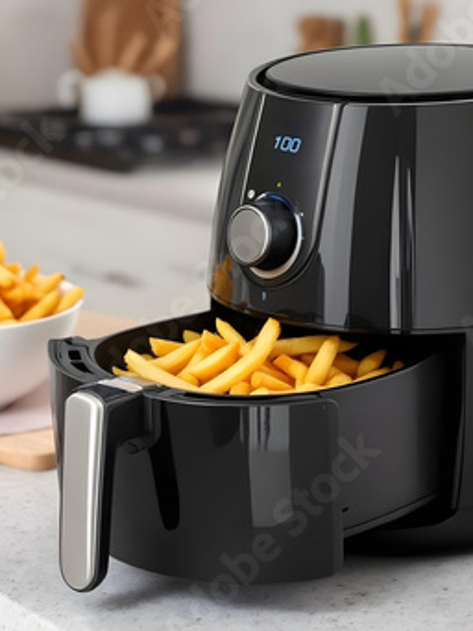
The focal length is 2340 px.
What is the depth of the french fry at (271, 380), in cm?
131.3
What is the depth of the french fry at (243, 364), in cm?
131.2
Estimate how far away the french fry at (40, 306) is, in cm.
159.3
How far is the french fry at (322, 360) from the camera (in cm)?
131.9
